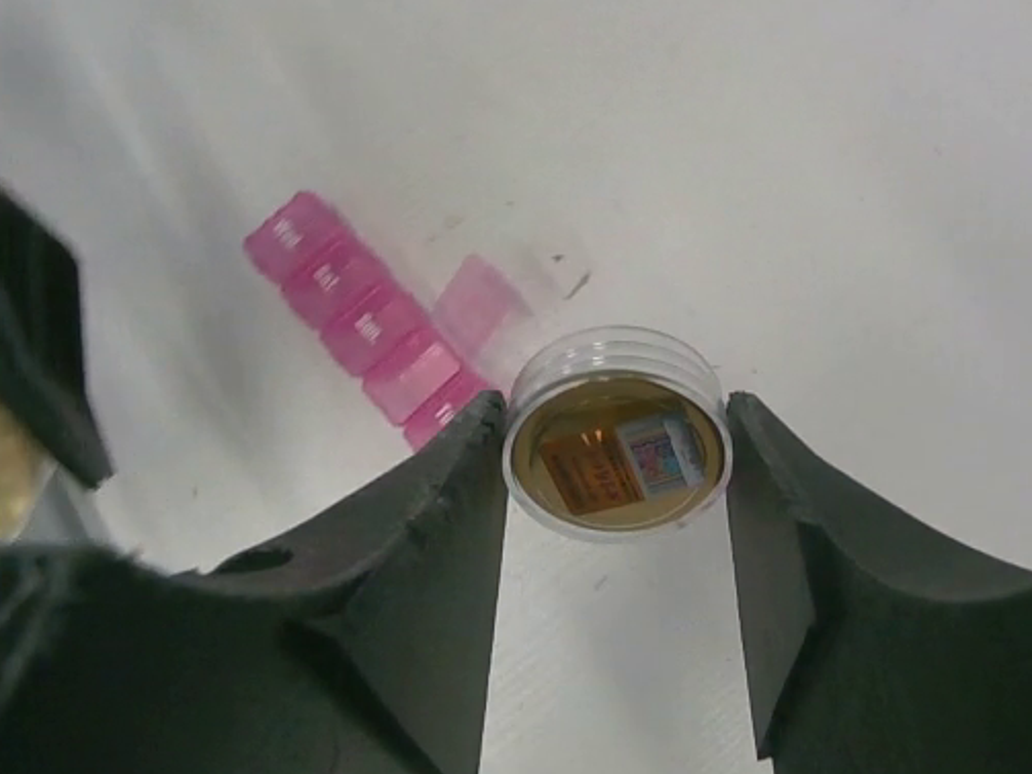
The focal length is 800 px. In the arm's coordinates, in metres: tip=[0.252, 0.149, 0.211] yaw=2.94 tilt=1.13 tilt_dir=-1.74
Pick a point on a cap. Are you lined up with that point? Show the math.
Cap: at (616, 442)
Where the gripper would land if lowered vertically: (621, 408)
Gap right in the picture ≈ 0.000 m
Gap up in the picture ≈ -0.007 m
Picture right, in the arm's axes = (cos(yaw), sin(yaw)) = (cos(2.94), sin(2.94)) = (-0.980, 0.200)
Picture up, in the arm's axes = (-sin(yaw), cos(yaw)) = (-0.200, -0.980)
Move = gap right × picture right + gap up × picture up = 0.000 × (-0.980, 0.200) + (-0.007) × (-0.200, -0.980) = (0.001, 0.007) m
Goal = tip + move = (0.252, 0.149) + (0.001, 0.007) = (0.253, 0.156) m
Length of the move = √(0.001² + 0.007²) = 0.007 m
Lined up (within 0.02 m)? 0.007 < 0.02, so yes
